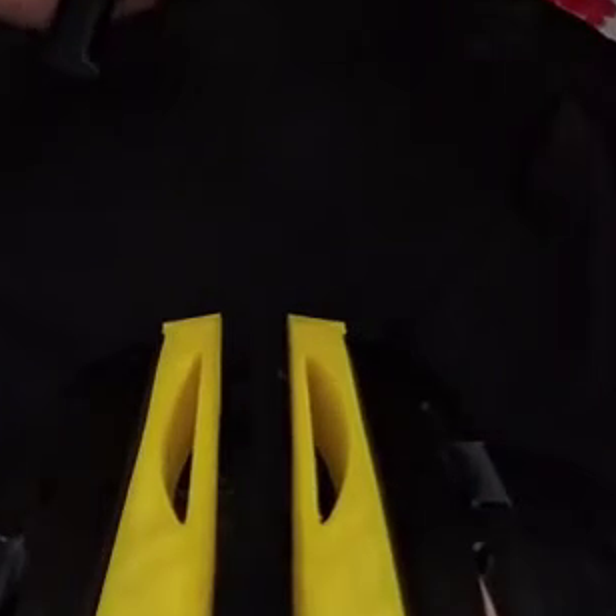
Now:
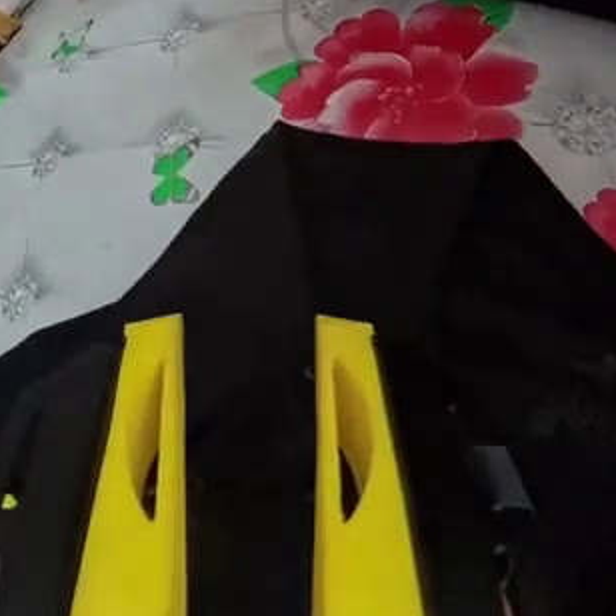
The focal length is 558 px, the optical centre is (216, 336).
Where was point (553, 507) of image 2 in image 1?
[484, 79]
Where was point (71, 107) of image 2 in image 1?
out of view
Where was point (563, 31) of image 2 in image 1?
out of view
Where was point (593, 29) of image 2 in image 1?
out of view
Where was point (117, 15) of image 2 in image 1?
out of view
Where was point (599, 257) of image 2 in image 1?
out of view
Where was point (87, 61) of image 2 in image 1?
out of view
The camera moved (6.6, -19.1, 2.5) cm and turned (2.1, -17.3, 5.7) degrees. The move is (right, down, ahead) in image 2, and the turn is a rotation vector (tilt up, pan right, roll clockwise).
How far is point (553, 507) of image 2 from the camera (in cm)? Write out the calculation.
Same point in image 1: (484, 79)
Lens distortion: too large to triangulate
Depth ≈ 16.9 cm
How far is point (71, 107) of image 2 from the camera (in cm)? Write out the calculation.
Same point in image 1: out of view, so can't triangulate
Depth ≈ 42.2 cm
